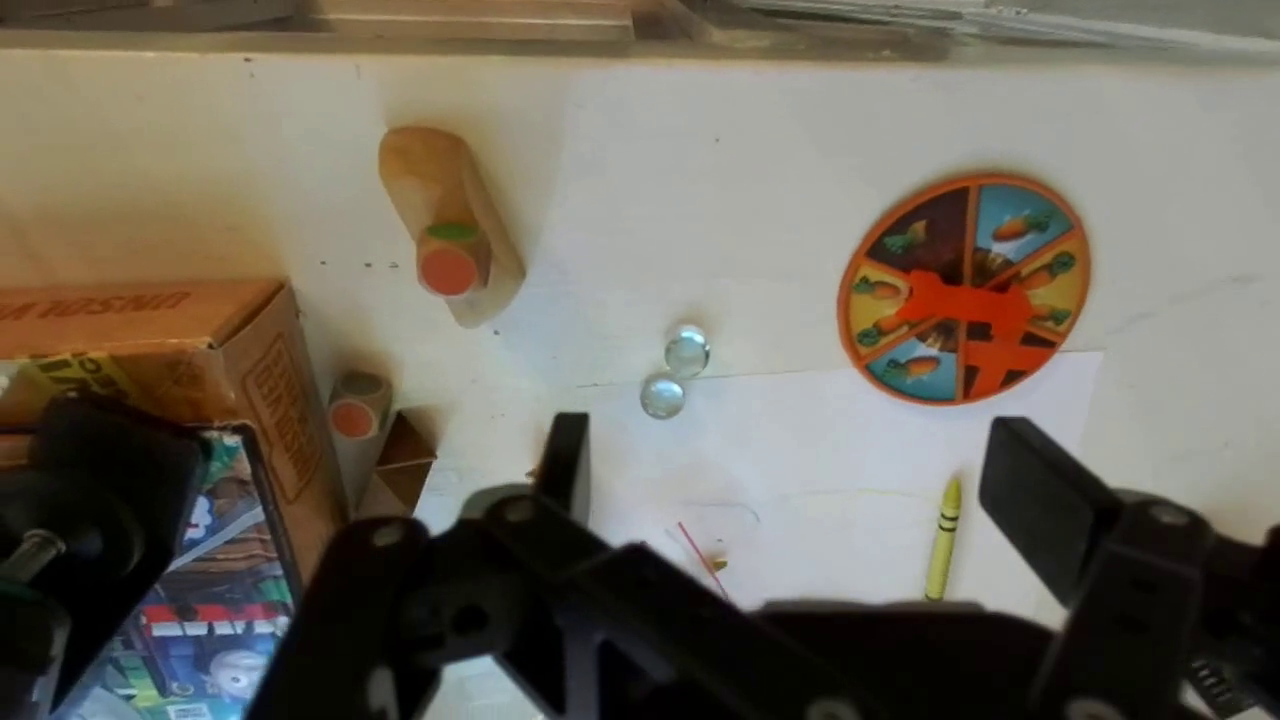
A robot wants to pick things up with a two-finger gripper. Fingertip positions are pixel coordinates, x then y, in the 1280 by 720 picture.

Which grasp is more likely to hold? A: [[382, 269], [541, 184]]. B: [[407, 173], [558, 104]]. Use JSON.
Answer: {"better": "A", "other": "finger_hits_object"}

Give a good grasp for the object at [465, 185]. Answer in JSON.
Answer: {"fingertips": [[399, 253], [523, 207]]}

